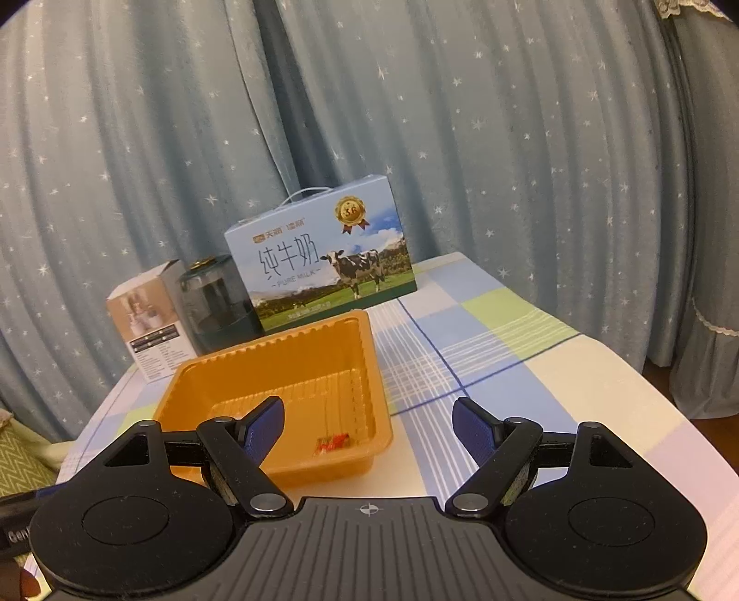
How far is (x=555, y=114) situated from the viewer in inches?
27.58

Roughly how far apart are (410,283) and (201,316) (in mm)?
367

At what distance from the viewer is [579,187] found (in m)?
0.809

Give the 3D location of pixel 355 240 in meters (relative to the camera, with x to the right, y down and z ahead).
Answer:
(-0.023, -0.127, 0.545)

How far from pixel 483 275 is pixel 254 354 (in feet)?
1.302

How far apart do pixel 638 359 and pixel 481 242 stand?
0.790 meters

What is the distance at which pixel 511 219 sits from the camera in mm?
764

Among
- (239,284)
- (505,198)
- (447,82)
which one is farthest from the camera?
(505,198)

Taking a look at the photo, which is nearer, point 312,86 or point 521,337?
point 521,337

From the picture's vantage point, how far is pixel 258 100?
21.61 inches

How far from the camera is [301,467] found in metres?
0.242

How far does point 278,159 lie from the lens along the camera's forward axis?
0.609 meters

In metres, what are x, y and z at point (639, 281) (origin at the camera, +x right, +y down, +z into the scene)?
(0.852, -0.123, 0.844)

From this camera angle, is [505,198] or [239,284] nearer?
[239,284]

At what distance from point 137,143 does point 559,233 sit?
3.704ft

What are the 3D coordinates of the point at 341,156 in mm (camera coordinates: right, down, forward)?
(-57, -329, 637)

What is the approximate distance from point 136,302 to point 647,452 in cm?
73.3

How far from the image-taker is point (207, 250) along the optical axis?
2.504 ft

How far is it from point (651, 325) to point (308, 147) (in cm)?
117.5

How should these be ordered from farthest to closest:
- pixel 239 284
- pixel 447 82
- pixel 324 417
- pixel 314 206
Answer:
pixel 447 82, pixel 239 284, pixel 314 206, pixel 324 417

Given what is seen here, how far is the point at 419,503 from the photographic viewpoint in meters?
0.057

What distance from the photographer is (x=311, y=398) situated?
0.405 meters

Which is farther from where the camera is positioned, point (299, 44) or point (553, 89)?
point (553, 89)
